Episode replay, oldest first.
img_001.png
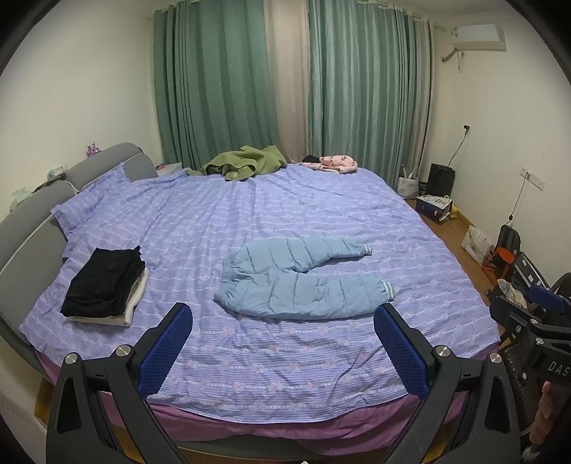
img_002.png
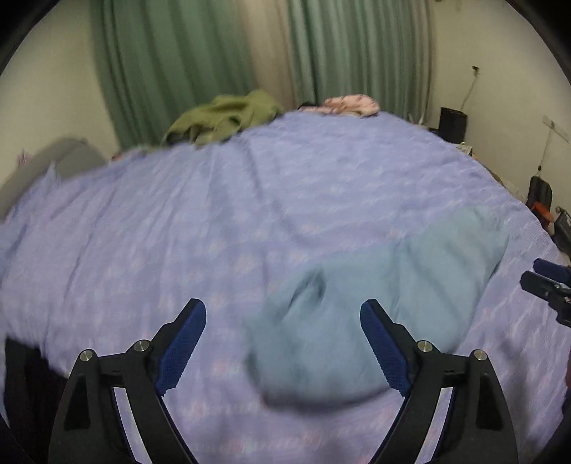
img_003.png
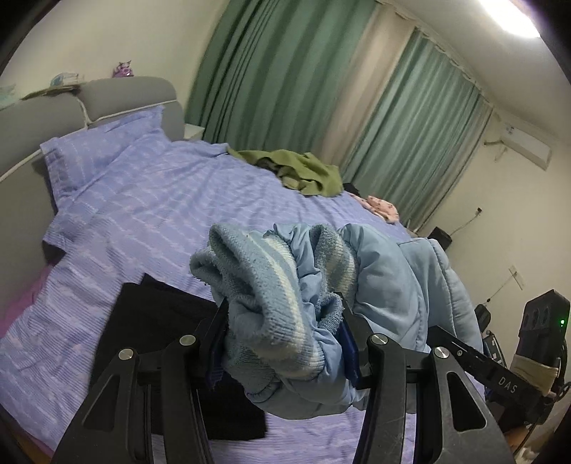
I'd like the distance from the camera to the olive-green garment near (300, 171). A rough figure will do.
1.3 m
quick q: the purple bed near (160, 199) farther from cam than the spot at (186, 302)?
Yes
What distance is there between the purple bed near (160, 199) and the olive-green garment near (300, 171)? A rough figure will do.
0.9 m
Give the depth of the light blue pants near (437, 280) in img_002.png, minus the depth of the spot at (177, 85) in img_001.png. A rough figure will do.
-1.5 m
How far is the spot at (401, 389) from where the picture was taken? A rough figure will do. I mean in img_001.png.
0.4 m
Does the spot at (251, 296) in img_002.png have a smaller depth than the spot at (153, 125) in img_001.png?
Yes
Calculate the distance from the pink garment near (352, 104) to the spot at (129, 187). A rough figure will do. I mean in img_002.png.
1.2 m
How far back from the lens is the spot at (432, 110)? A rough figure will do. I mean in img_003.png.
1.7 m
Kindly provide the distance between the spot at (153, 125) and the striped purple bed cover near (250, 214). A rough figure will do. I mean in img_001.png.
2.2 m
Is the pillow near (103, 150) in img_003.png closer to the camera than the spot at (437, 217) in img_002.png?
No
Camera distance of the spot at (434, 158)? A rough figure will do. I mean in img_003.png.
2.1 m
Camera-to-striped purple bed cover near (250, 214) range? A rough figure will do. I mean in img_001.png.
1.0 m
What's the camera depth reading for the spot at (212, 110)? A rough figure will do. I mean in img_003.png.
1.8 m
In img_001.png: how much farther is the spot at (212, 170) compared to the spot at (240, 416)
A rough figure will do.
1.2 m
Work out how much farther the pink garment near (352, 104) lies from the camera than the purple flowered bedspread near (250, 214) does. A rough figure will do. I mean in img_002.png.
0.6 m
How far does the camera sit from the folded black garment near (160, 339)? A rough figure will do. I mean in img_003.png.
0.3 m
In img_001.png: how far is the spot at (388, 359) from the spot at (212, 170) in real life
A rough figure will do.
1.6 m
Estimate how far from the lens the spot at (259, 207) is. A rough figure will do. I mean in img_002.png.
0.4 m
